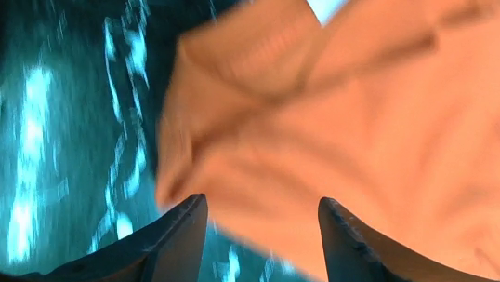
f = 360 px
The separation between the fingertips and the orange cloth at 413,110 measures 13 cm.
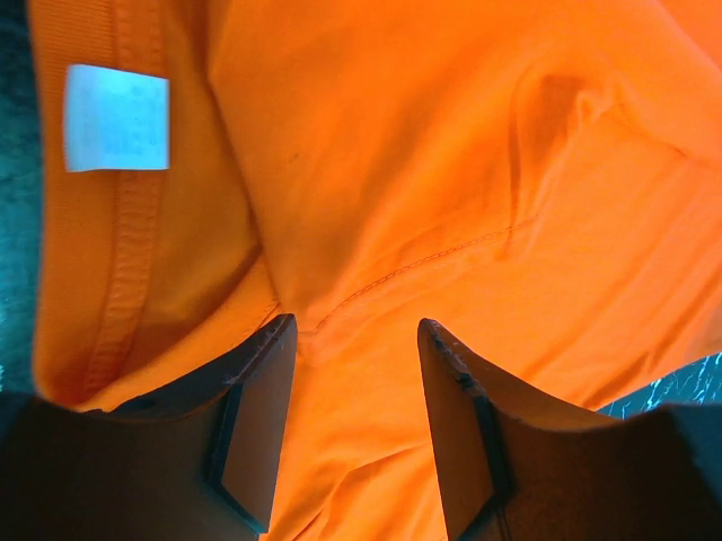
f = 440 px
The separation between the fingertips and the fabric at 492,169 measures 10 cm.
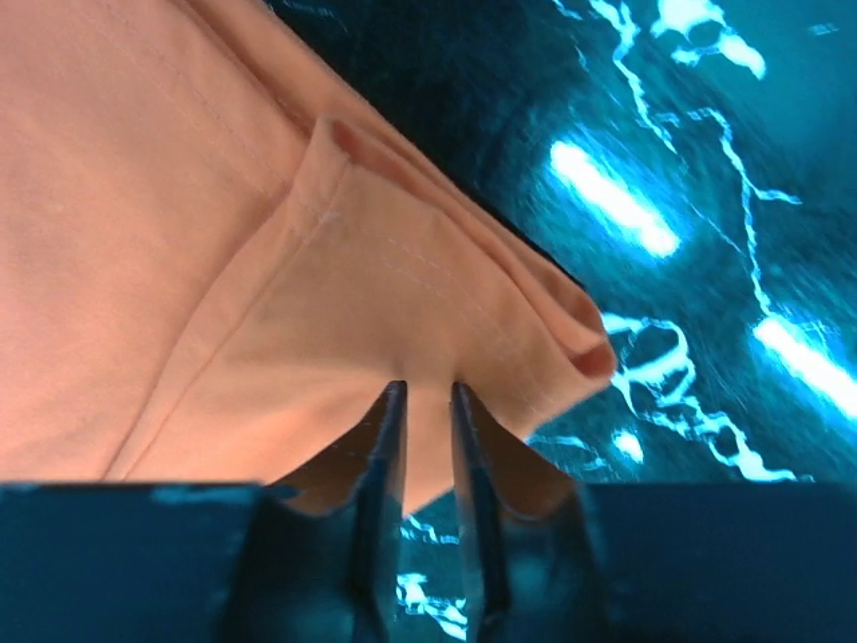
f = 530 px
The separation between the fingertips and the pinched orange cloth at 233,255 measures 6 cm.
